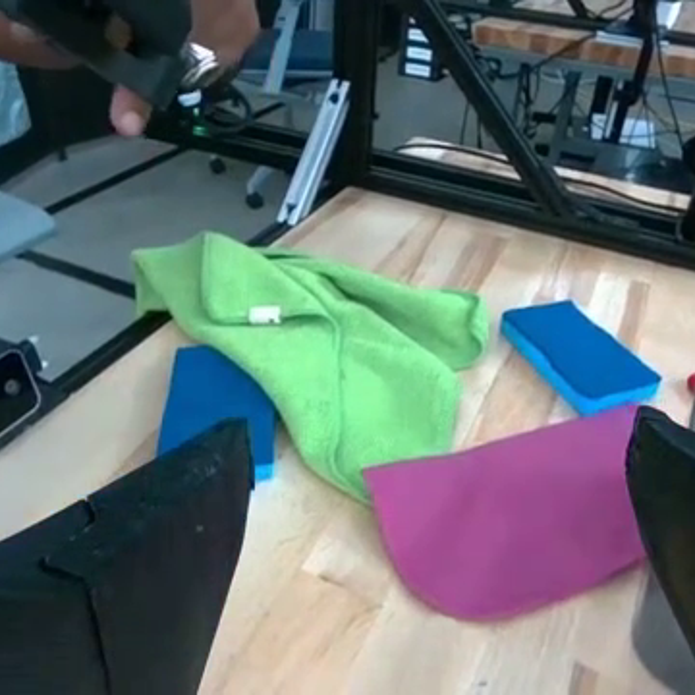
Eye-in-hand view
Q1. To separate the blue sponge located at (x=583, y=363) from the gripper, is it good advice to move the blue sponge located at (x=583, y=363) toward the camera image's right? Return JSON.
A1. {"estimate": "yes"}

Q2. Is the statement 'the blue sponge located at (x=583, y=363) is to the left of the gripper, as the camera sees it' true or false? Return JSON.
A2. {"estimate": "false"}

